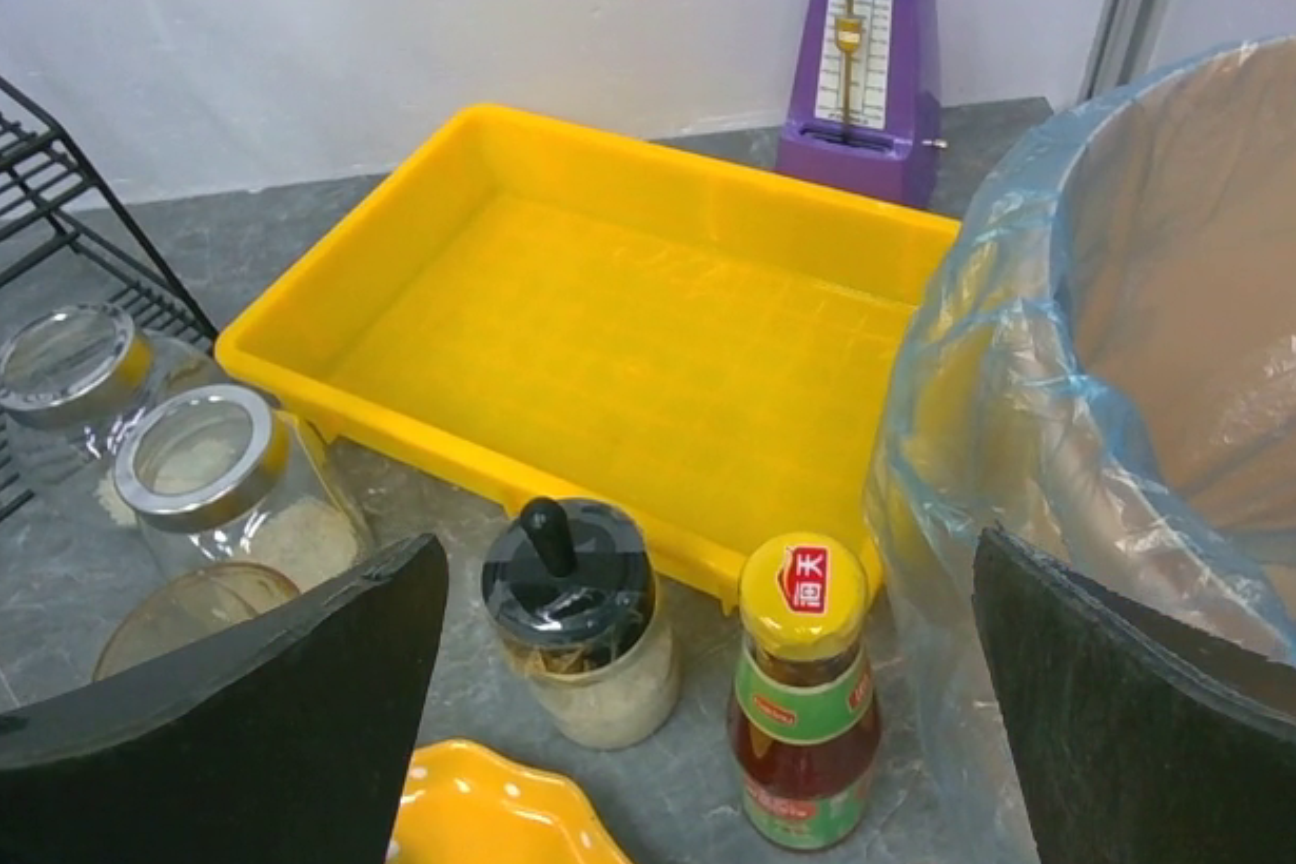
If the picture were mirrored horizontally, on which side of the black-lidded jar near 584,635 would the yellow cap near 801,591 show up, left or right?
Answer: left
If the photo were rotated 180 degrees, would the yellow cap near 801,591 be to the right or left of the black-lidded jar?
Answer: left
